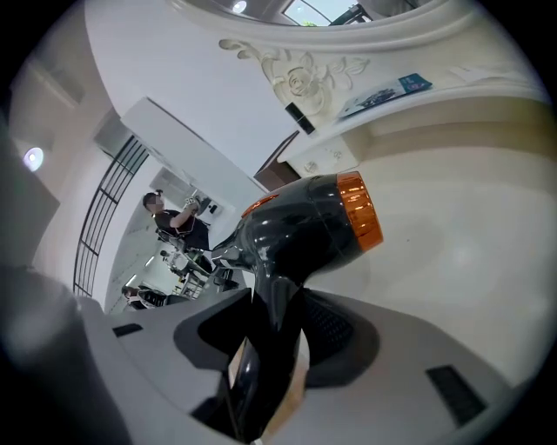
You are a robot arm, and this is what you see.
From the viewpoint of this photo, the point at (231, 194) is 90.6 centimetres away.
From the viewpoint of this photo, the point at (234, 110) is 39.6 centimetres away.
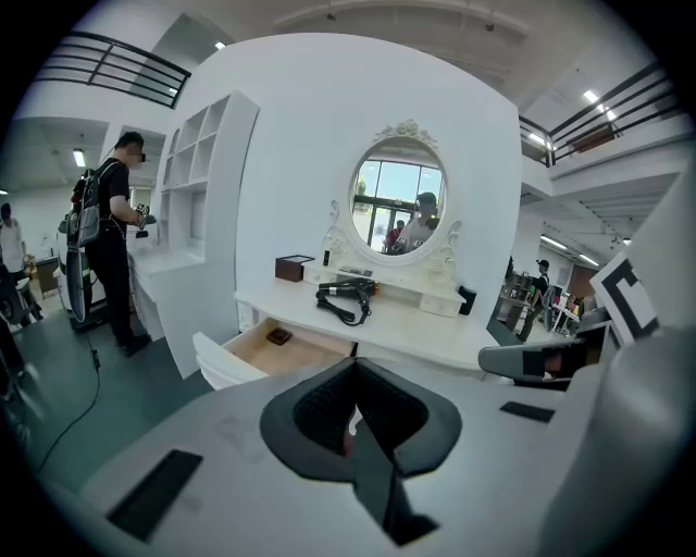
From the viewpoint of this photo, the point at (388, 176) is 69.7 centimetres away.
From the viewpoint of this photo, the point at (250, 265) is 104.3 centimetres away.
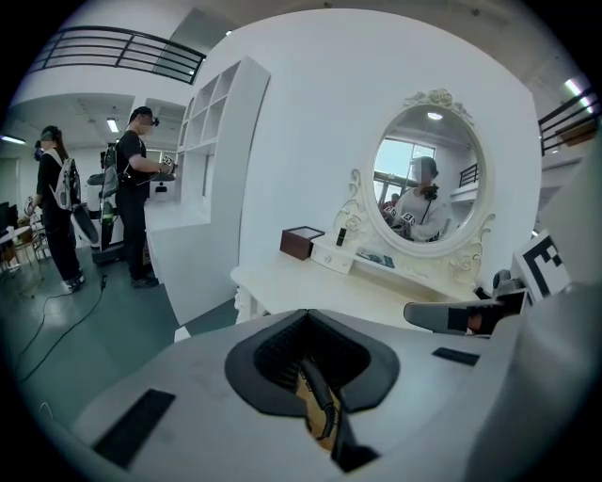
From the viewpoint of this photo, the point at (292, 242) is 58.7 centimetres away.
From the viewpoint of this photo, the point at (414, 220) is 47.9 centimetres away.
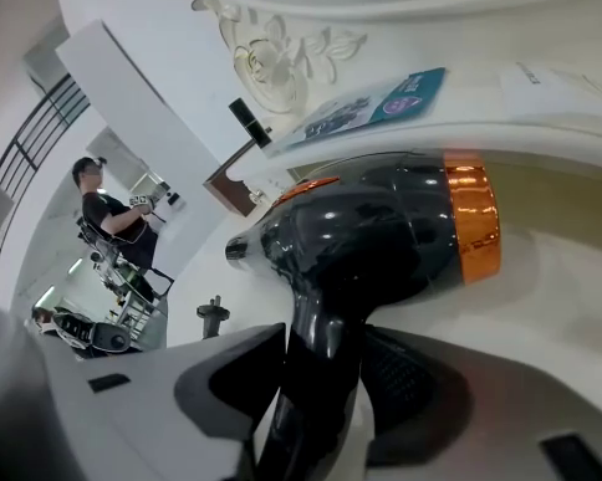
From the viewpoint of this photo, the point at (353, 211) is 7.4 centimetres away.
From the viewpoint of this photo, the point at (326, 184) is 8.6 centimetres away.
